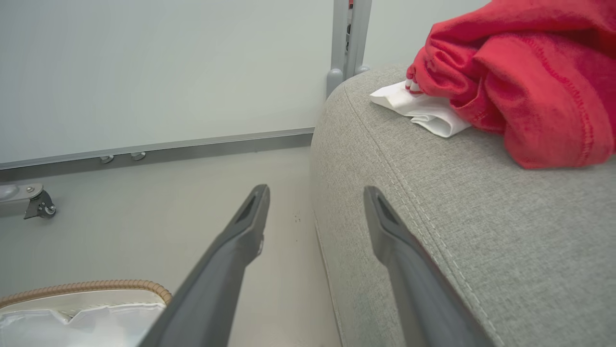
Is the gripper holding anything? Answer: No, the gripper is empty.
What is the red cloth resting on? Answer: The grey upholstered surface.
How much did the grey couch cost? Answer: Can't tell from the photo.
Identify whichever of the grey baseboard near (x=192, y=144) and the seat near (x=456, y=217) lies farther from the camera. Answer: The grey baseboard
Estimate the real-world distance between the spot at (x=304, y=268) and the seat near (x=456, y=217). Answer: ~0.390 m
